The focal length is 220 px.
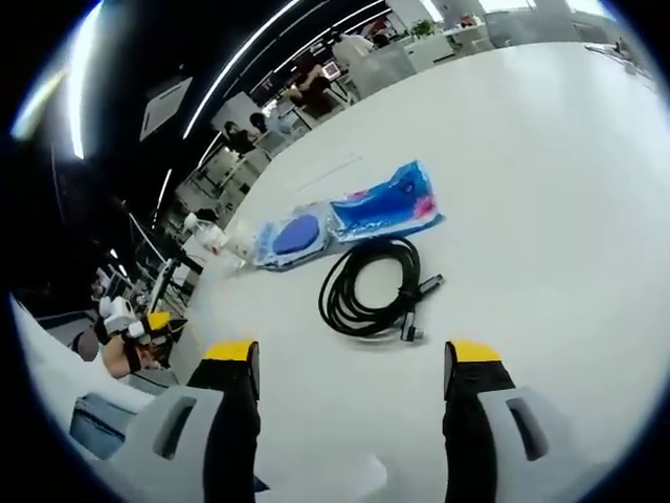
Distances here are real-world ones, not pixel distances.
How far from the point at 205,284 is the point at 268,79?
11.550ft

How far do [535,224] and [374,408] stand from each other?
215mm

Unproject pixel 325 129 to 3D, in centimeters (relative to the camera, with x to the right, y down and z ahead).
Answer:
(-9.0, -49.0, 84.4)

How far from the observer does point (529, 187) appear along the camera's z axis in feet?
0.549

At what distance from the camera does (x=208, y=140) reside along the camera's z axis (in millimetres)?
4260

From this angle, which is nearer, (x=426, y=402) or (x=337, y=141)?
(x=426, y=402)

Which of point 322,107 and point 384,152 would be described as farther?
point 322,107

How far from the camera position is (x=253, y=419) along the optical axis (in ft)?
0.213

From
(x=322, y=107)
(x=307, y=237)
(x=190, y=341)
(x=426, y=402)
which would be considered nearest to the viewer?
(x=426, y=402)

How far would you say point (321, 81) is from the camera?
1.924 meters

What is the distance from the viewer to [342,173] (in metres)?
0.441

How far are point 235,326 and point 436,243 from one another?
365 mm

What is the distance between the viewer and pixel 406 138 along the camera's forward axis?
0.376 m

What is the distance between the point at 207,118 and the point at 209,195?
2.019 m

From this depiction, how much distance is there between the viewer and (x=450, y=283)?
17.6 cm

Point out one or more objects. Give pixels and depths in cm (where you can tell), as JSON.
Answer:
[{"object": "blue wipes packet", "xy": [345, 220], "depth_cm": 28.5}, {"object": "coiled black cable", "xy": [366, 285]}, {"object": "white worktop", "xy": [545, 189]}]

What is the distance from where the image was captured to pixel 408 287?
17.8 centimetres

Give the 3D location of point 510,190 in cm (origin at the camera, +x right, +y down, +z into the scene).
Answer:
(17.5, -5.8, 18.3)
